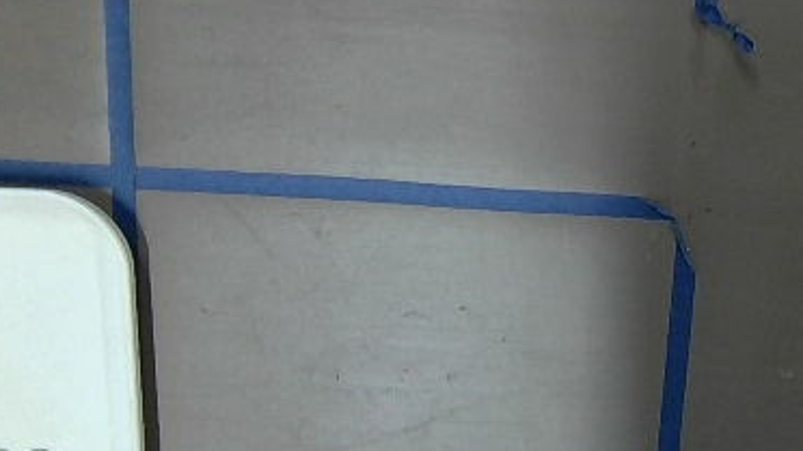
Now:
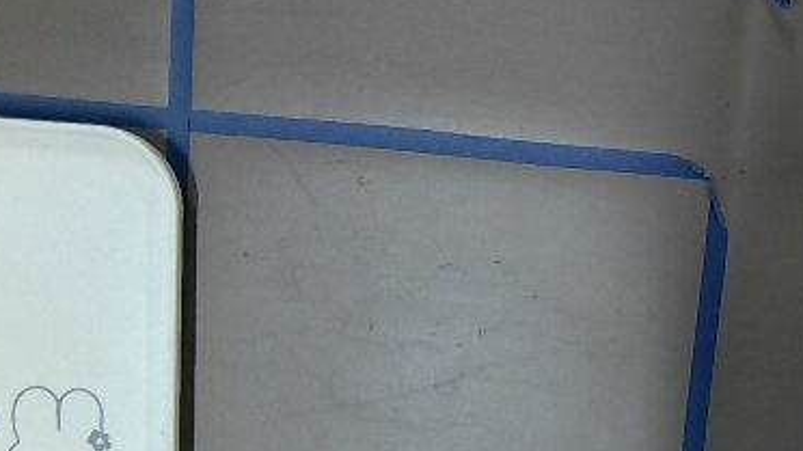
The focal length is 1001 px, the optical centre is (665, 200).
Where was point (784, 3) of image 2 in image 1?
[746, 42]
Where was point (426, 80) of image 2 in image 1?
[380, 130]
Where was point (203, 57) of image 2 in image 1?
[145, 112]
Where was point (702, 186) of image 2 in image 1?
[668, 227]
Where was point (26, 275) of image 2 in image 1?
out of view
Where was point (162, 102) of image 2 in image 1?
[105, 160]
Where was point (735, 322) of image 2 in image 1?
[704, 358]
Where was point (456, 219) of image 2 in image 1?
[419, 267]
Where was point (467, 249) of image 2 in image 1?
[431, 296]
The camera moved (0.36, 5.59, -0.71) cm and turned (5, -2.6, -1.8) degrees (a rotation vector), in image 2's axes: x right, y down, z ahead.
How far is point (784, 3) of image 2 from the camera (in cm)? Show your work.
Match in image 1: (746, 42)
Lens distortion: small
With the camera's turn undone = (746, 42) rotated by (-5, 2.6, 1.8) degrees = (794, 133)
Parallax in y = 133 - 3 = 130 px
Pixels from centre = 133 - 200 = -67 px
Depth = (focal length × move down - pixels from centre × move ahead) / parallax = (1001 × 5.59 - (-67) × (-0.71)) / 130 = (5595.59 - 47.57) / 130 = 5548.02 / 130 = 42.7 cm
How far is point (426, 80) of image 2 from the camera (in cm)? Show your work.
Match in image 1: (380, 130)
Lens distortion: small
With the camera's turn undone = (380, 130) rotated by (-5, 2.6, 1.8) degrees = (430, 210)
Parallax in y = 210 - 80 = 130 px
Pixels from centre = 210 - 200 = 10 px
Depth = (focal length × move down - pixels from centre × move ahead) / parallax = (1001 × 5.59 - 10 × (-0.71)) / 130 = (5595.59 - (-7.1)) / 130 = 5602.69 / 130 = 43.1 cm
